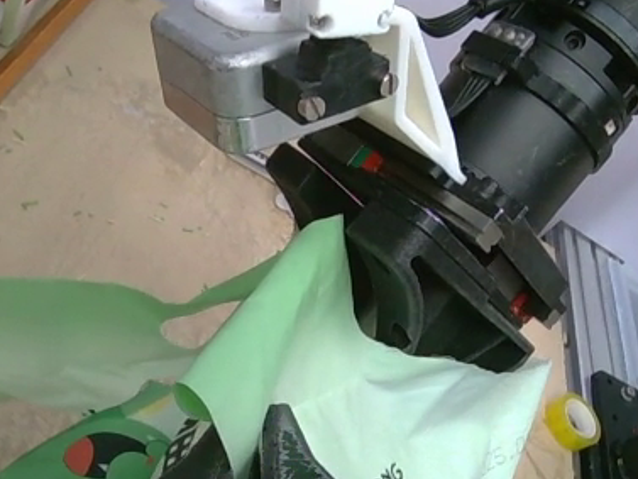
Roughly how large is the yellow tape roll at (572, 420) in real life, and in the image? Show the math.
Real span ~ 4.5 cm
Opposite edges: (557, 400), (588, 446)
Apparent span = sqrt((588 - 557)**2 + (446 - 400)**2) = 55 px
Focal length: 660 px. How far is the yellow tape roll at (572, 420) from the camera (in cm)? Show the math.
Depth = focal length * real span / apparent span = 660 * 4.5 / 55 = 54.0 cm
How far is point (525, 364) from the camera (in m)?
0.249
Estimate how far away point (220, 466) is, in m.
0.105
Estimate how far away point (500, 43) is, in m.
0.195
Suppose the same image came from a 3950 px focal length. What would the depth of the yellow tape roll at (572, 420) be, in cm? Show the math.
Depth = focal length * real span / apparent span = 3950 * 4.5 / 55 = 323.2 cm
